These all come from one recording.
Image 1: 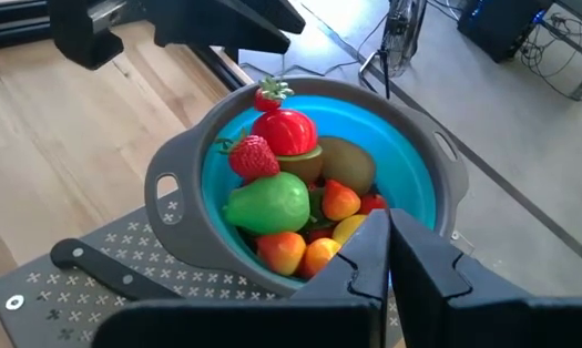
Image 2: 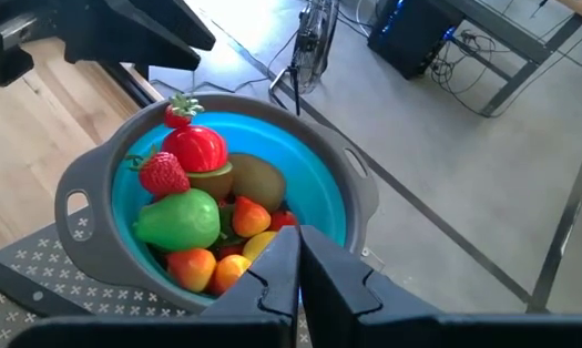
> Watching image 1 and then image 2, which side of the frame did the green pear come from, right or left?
right
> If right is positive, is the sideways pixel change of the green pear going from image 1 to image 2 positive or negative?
negative
